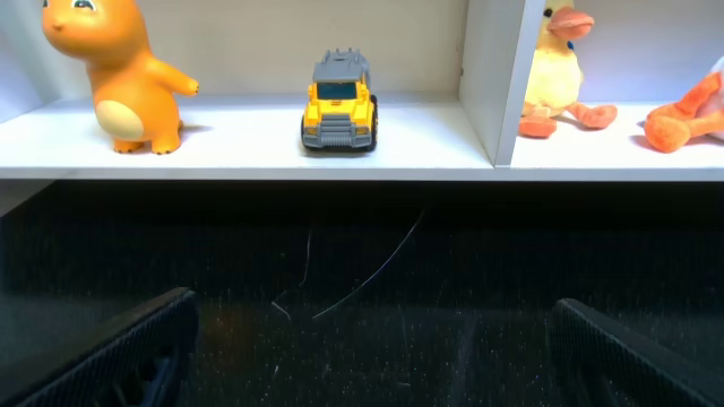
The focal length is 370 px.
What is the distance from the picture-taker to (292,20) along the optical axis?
0.410 metres

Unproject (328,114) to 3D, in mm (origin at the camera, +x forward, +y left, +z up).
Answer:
(291, 20, 71)

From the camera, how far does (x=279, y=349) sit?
0.265 m

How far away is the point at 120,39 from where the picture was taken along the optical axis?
271mm

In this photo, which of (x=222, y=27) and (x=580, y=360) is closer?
(x=580, y=360)

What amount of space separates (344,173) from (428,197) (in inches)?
6.31

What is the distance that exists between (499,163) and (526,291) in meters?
0.110

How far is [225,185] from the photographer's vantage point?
0.463 metres

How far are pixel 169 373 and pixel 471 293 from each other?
0.854 ft

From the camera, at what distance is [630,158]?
0.948ft

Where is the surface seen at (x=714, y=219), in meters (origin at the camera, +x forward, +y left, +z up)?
(0.371, -0.368, -0.016)

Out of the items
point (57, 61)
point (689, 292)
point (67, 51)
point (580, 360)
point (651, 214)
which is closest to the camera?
point (580, 360)

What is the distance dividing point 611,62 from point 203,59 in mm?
464

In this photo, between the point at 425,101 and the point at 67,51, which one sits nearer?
the point at 67,51

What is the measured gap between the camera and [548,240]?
355mm

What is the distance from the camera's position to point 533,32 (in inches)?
9.23

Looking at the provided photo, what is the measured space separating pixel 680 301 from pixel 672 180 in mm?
96

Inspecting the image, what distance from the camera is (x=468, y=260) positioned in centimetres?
33.7

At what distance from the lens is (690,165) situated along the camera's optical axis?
0.278 m

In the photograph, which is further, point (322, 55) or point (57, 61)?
point (57, 61)

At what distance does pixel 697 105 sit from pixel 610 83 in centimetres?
11.1

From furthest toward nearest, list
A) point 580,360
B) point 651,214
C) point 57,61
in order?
point 57,61 > point 651,214 > point 580,360

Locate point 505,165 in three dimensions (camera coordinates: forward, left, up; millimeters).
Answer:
(286, -118, 30)
